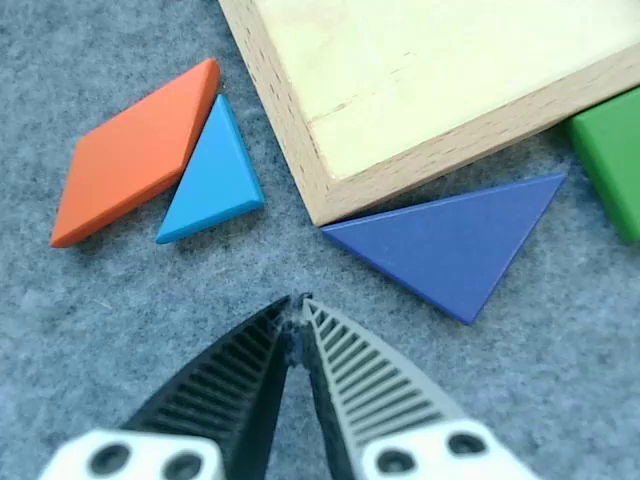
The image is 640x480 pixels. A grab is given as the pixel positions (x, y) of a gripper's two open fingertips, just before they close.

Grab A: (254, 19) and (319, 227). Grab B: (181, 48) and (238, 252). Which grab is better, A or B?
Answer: B

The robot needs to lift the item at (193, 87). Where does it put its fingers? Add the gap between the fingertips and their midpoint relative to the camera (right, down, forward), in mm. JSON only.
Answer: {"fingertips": [[117, 84], [182, 280]], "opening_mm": 67, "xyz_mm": [-53, -19, 142]}

